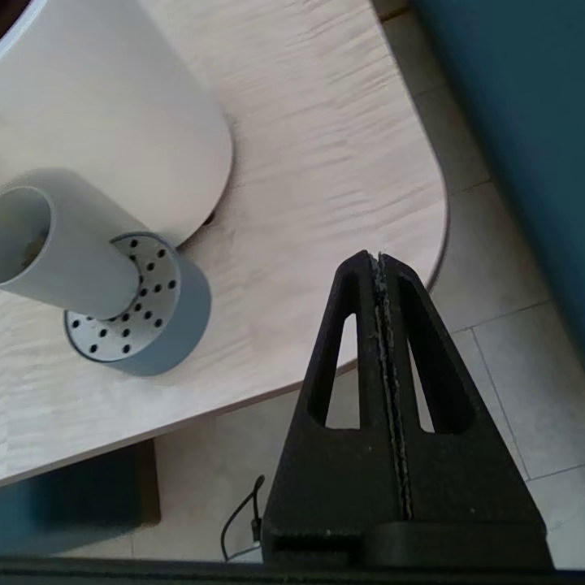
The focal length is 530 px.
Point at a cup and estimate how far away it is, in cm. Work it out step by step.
Pixel: (93, 279)
Opposite edges: (41, 301), (72, 199)
Size in pixels = √((72 - 41)² + (301 - 199)²) = 107 px
Actual size ≈ 7.9 cm
Distance = focal length · actual size / size in pixels = 530 · 7.9 / 107 = 39.1 cm
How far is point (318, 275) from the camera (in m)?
0.459
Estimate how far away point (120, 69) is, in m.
0.368
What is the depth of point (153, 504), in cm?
120.3
